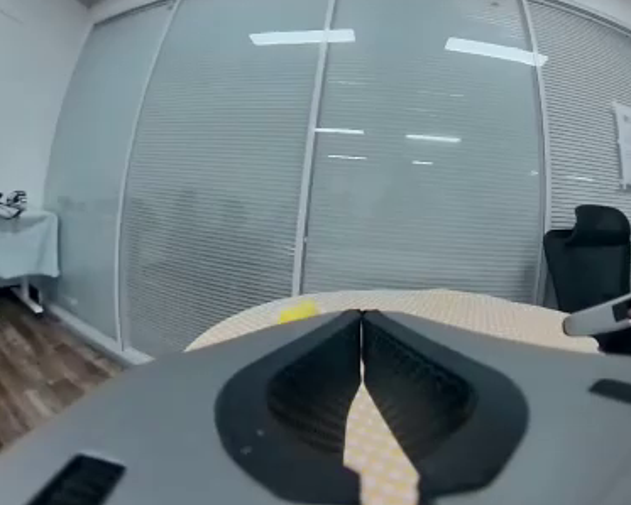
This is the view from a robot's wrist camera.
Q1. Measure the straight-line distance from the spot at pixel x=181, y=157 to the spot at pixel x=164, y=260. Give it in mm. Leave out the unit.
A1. 523

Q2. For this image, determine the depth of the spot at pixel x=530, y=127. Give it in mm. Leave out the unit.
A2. 804

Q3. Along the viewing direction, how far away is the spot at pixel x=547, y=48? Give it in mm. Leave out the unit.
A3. 690

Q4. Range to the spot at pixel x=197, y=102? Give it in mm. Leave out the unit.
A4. 1115

